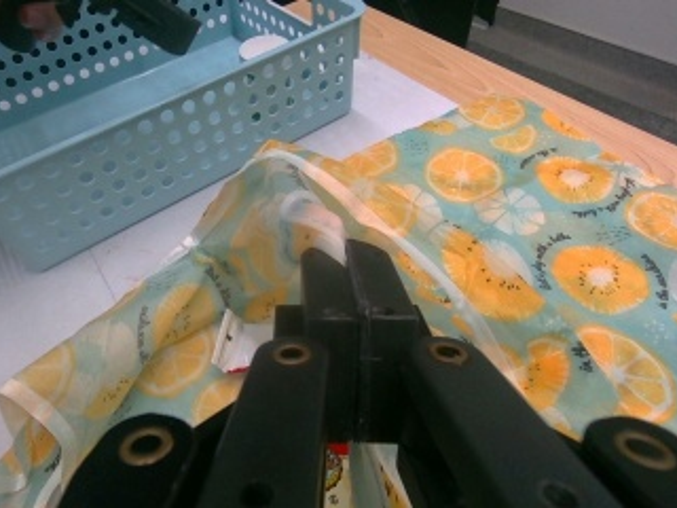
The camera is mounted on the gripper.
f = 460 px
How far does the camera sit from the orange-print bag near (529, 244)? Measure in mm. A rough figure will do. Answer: 283 mm.
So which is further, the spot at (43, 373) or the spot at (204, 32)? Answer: The spot at (204, 32).
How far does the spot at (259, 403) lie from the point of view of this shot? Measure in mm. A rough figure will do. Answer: 60 mm.
